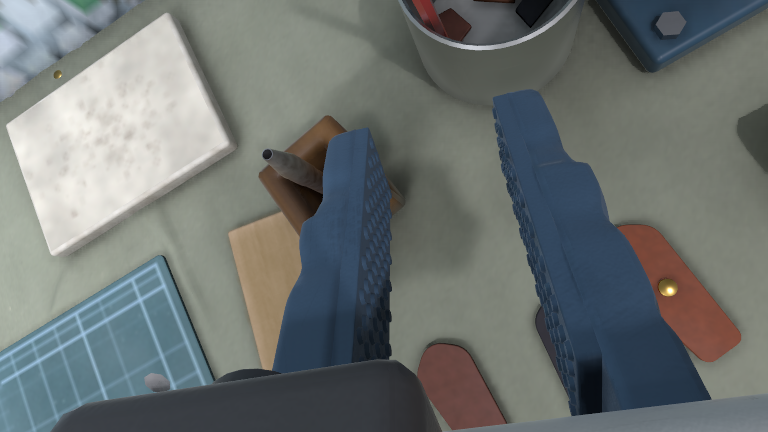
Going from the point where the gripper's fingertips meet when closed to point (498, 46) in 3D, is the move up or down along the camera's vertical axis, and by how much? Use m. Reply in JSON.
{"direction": "up", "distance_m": 0.058}

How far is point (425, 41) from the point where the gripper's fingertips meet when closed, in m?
0.124

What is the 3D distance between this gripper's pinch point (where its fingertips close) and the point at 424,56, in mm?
149

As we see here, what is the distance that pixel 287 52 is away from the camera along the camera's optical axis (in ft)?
1.079

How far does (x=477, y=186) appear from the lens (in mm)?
288

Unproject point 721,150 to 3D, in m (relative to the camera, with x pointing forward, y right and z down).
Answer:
(0.260, 0.176, -0.034)

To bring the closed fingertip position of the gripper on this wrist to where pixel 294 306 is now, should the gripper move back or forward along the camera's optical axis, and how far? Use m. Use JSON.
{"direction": "back", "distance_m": 0.049}

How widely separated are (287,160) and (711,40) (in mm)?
235

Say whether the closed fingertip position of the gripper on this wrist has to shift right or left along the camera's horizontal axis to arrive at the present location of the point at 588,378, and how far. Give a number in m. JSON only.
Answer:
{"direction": "right", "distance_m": 0.029}

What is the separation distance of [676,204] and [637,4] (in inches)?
4.20

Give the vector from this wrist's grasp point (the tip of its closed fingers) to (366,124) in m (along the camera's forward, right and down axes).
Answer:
(0.173, -0.011, -0.041)

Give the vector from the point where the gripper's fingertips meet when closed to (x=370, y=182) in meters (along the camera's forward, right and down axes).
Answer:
(-0.023, -0.003, 0.008)

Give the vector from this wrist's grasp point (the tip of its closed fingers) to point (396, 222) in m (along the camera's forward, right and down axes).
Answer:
(0.161, 0.008, 0.019)

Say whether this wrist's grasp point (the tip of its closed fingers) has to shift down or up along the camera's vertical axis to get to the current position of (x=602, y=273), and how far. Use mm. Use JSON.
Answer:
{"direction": "down", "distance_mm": 24}

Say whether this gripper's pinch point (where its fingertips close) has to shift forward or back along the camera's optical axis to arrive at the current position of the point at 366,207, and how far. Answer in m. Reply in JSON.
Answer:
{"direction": "back", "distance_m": 0.029}

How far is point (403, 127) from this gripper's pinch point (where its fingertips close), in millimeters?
172

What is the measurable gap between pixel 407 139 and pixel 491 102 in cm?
5.3

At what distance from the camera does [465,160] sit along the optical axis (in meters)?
0.292

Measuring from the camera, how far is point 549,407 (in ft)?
0.867

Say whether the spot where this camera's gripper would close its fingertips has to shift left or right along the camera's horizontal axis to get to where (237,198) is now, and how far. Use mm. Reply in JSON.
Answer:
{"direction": "left", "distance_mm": 95}
